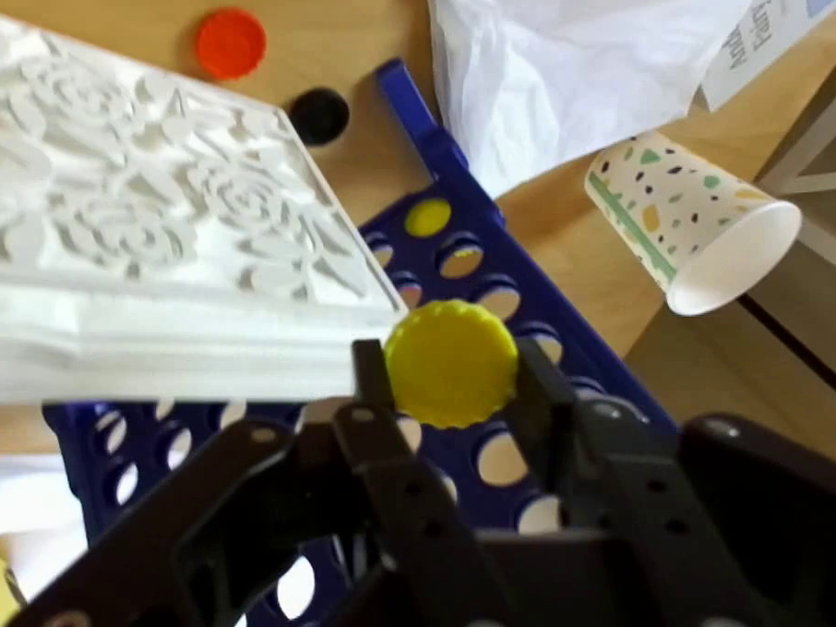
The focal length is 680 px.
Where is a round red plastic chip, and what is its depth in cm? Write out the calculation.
Location: (230, 43)
Opposite edges: (230, 8), (230, 78)
Size in pixels = 78 - 8 = 70 px
Actual size ≈ 3.0 cm
Distance = focal length · actual size / size in pixels = 680 · 3.0 / 70 = 29.1 cm
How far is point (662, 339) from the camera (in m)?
1.269
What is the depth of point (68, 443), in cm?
37.1
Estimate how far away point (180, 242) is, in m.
0.214
